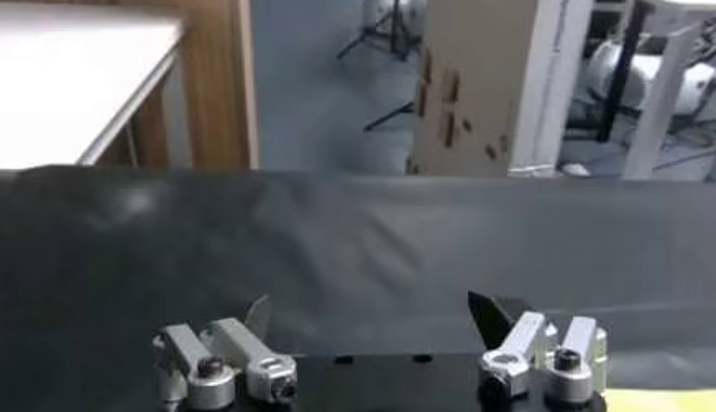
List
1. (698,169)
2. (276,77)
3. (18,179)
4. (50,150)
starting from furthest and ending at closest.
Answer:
(276,77) > (698,169) > (50,150) > (18,179)

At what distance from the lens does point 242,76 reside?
2.922 feet

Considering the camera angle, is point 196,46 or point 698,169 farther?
point 698,169

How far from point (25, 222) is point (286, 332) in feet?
0.70

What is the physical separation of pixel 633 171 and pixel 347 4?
3.38 m

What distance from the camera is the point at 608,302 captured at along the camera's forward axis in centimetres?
33.8

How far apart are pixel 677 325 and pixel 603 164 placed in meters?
2.06

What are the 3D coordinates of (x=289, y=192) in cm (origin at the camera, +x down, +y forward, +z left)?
(-1.1, 42.1, 5.3)

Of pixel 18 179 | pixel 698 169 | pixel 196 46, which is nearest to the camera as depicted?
pixel 18 179

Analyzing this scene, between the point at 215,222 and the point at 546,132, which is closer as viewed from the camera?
the point at 215,222

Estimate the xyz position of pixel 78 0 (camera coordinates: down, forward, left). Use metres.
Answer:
(-0.431, 1.098, 0.589)

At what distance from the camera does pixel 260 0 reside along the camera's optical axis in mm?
4347

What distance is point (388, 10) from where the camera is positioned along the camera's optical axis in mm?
3602

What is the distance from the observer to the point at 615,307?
335 millimetres

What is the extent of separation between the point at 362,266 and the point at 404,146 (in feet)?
6.51

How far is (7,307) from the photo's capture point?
30.6 centimetres

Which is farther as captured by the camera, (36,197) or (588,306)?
(36,197)

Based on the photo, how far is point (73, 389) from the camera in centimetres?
26.5

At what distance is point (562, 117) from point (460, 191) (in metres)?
0.79

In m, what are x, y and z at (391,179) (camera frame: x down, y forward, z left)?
(-0.022, 0.444, -0.028)

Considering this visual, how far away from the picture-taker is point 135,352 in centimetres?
28.6

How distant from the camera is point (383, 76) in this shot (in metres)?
3.01

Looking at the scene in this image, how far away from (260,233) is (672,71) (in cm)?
133.7
